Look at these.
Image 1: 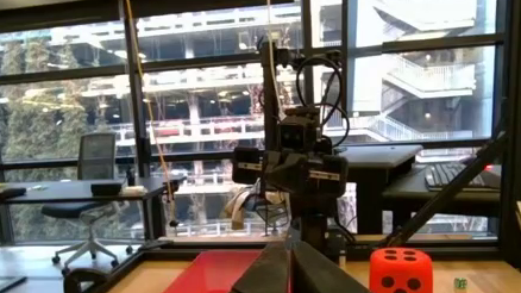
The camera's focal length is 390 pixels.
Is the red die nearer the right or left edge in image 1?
right
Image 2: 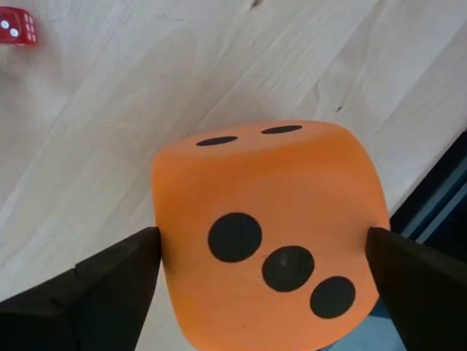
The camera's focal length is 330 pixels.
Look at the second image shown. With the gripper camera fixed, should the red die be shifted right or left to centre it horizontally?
right
